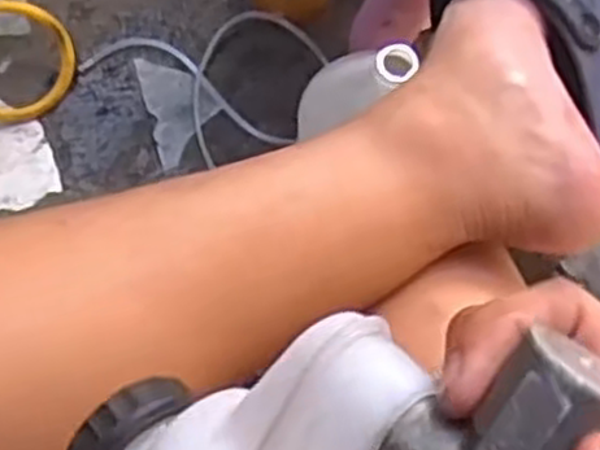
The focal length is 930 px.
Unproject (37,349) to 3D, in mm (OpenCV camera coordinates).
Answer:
(-117, 55, 418)

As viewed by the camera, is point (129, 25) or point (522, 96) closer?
point (522, 96)

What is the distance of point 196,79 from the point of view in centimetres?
111.1

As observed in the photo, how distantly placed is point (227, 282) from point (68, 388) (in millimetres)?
86

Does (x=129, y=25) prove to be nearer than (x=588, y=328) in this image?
No

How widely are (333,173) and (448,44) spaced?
10.7cm

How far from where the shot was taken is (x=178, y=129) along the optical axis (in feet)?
3.604

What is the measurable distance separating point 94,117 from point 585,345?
3.025ft

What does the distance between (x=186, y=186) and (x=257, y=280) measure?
5.8cm

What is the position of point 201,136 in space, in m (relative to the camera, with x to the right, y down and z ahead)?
(-0.117, -0.105, 1.099)

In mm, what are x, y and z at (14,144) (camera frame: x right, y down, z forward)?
(-333, -94, 1074)

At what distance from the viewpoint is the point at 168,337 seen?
0.433m

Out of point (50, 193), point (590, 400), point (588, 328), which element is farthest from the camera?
point (50, 193)

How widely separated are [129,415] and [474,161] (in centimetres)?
24.5

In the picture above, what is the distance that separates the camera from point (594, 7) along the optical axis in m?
0.529

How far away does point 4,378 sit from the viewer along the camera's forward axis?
0.413 metres

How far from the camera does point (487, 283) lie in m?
0.509

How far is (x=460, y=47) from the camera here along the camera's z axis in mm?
506

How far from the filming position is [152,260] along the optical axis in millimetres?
437

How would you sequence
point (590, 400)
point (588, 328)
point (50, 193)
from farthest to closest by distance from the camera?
point (50, 193) > point (588, 328) > point (590, 400)

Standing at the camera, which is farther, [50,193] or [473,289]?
[50,193]

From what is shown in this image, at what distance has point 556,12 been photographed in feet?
1.713

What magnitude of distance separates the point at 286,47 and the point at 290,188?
27.43 inches
